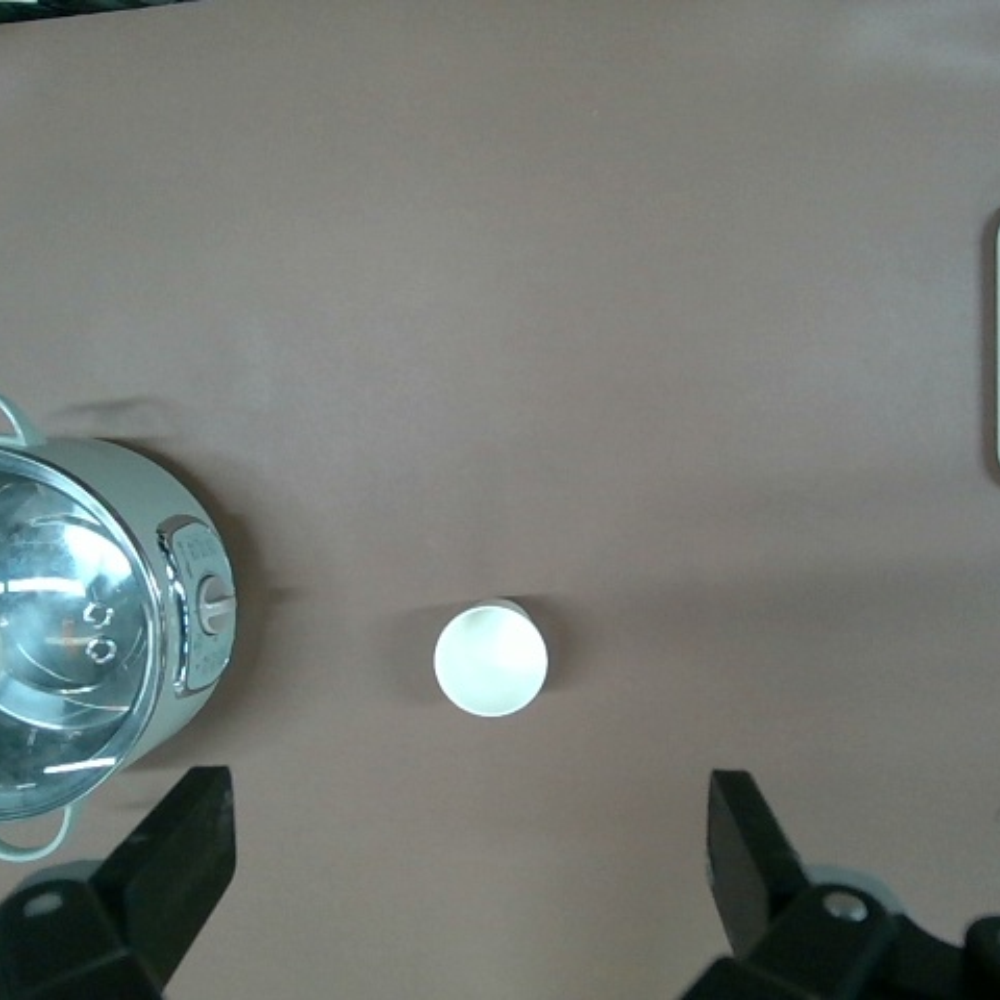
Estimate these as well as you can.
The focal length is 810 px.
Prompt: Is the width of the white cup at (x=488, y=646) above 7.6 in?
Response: no

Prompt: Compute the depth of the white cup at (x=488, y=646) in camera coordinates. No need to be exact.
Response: ~22 in

